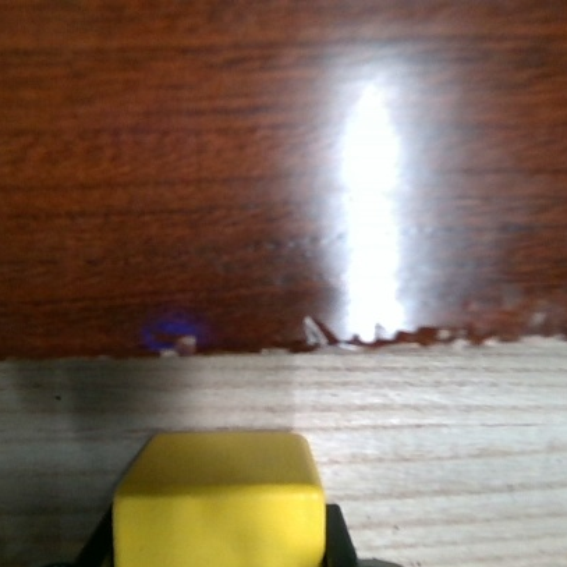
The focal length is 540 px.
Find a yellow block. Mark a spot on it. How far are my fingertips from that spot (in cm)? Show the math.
Where the fingertips would meet: at (229, 532), depth ≈ 16.4 cm
Yellow block: at (220, 530), depth ≈ 12.9 cm
Forward = object depth - fingertip depth = 12.9 - 16.4 = -3.5 cm
Right of the fingertips ≈ 0.0 cm
Down from the fingertips ≈ -1.3 cm
Straight-line distance = sqrt(forward^2 + right^2 + down^2) = sqrt((-3.5)^2 + 0.0^2 + (-1.3)^2) = 3.7 cm
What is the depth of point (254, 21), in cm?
8.6
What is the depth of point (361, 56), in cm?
8.8
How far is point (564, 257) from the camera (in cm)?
9.4
